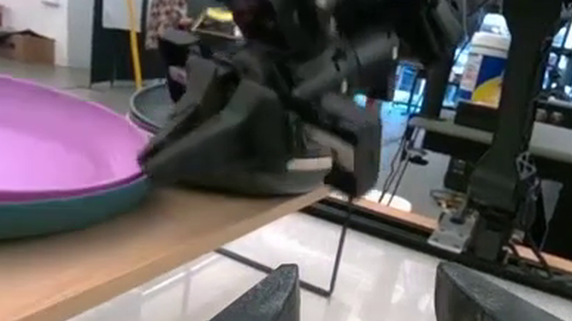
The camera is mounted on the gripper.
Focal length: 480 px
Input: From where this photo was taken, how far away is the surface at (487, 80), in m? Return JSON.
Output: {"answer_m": 1.168}
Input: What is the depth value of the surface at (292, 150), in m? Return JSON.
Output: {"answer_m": 0.298}
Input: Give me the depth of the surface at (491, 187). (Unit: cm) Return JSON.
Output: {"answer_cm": 63.8}
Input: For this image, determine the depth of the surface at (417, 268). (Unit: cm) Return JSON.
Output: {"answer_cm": 63.6}
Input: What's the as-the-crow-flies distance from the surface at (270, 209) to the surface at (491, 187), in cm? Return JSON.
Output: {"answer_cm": 40.8}
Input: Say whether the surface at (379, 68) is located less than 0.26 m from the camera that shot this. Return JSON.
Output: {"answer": false}
